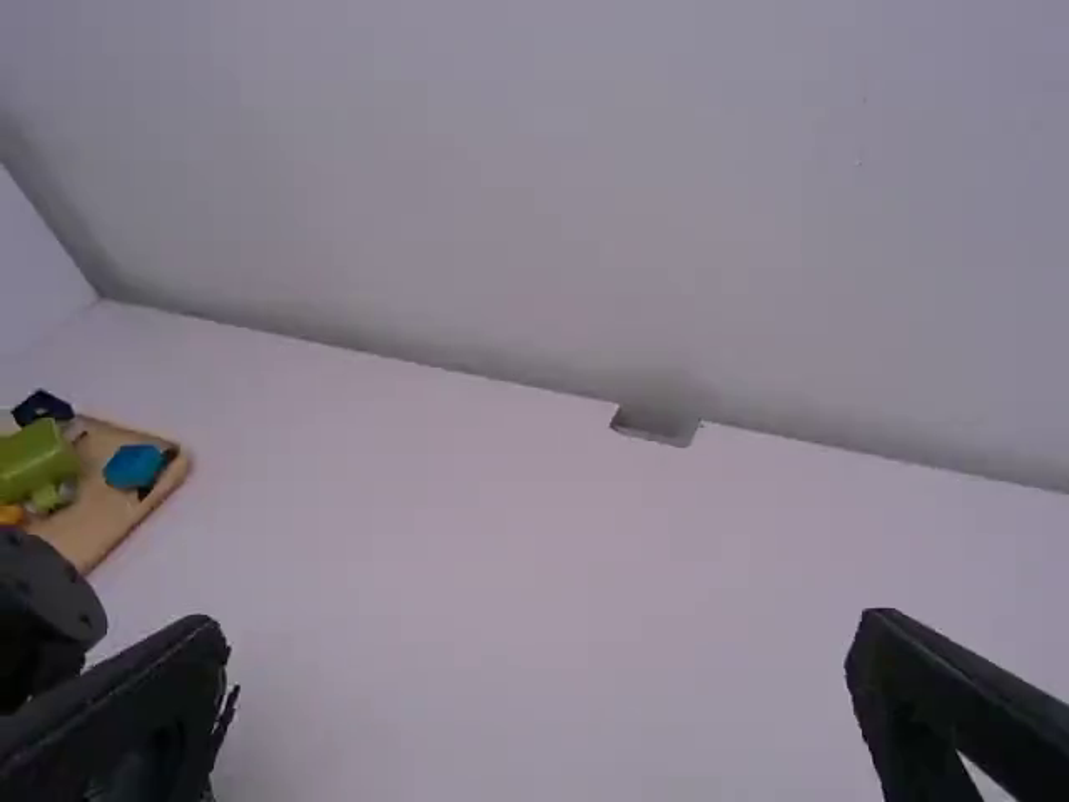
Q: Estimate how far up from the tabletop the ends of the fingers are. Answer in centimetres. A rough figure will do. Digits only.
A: 28
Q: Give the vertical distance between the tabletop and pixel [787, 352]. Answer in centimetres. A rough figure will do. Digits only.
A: 5
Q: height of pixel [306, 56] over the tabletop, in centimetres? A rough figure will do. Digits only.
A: 26
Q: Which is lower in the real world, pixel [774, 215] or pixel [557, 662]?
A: pixel [557, 662]
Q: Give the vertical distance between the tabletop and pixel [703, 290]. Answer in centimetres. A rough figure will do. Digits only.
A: 10
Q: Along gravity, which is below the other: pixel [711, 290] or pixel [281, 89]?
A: pixel [711, 290]
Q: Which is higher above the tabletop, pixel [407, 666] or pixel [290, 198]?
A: pixel [290, 198]
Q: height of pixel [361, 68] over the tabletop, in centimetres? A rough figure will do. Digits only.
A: 25
